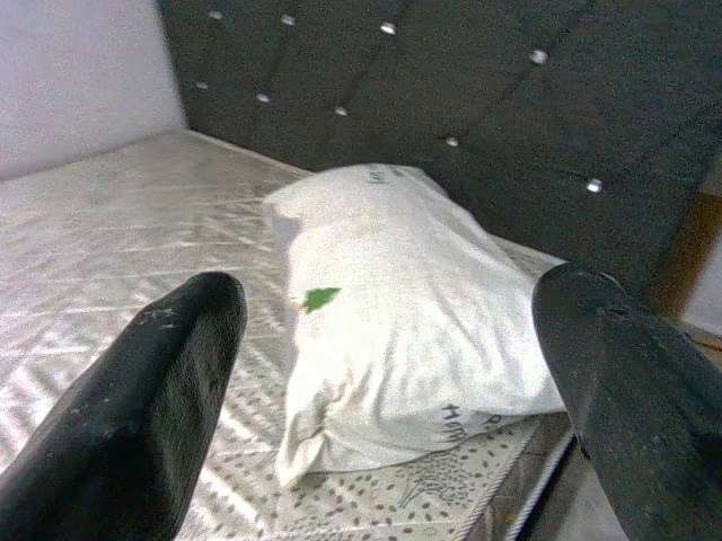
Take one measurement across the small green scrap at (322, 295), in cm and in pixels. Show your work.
Physical size ≈ 4.9 cm
Opposite edges: (302, 304), (339, 288)
Apparent size = √((339 - 302)² + (304 - 288)²) = 40 px
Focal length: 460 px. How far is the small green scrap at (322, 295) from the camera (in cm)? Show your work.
Distance = focal length × physical size / apparent size = 460 × 4.9 / 40 = 56.4 cm
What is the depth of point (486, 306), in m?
0.513
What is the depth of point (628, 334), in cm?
7.0
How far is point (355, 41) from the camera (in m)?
0.905
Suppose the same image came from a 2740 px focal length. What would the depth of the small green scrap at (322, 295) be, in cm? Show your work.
Distance = focal length × physical size / apparent size = 2740 × 4.9 / 40 = 335.7 cm
